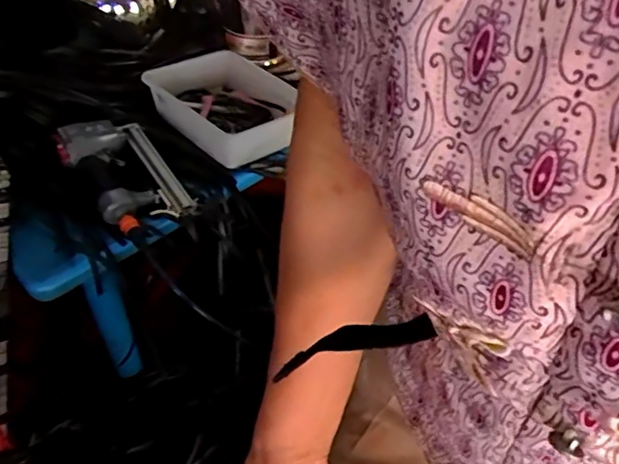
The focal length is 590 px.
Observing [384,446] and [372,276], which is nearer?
[372,276]

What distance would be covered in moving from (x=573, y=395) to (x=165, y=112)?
96.4cm

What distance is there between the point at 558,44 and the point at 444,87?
0.103 feet

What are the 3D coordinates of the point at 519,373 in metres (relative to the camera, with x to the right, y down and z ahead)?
(0.072, 0.048, 0.202)

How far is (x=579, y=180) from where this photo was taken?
13.8 centimetres

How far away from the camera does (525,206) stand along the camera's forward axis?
5.95 inches

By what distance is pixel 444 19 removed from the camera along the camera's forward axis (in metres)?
0.148

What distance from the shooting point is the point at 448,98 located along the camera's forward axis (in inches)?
6.18

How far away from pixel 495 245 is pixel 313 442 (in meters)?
0.283

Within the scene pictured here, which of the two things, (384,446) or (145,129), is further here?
(145,129)

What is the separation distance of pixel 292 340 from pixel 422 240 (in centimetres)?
20.5

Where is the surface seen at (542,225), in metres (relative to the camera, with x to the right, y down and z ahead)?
(0.058, -0.002, 0.149)

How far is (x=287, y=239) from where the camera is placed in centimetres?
37.0

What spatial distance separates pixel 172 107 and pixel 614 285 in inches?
39.02

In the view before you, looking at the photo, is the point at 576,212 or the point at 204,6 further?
the point at 204,6

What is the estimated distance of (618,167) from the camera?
0.133 m

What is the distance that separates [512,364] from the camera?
20.2 centimetres

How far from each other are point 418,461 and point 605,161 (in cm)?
47.9

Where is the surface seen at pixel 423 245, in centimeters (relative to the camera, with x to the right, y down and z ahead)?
(3.6, 0.4, 18.7)

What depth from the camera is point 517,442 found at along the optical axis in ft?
0.977

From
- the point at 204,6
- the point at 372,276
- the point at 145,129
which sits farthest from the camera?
the point at 204,6

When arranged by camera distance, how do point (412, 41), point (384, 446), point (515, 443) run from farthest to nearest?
point (384, 446)
point (515, 443)
point (412, 41)

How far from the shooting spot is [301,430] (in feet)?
1.290
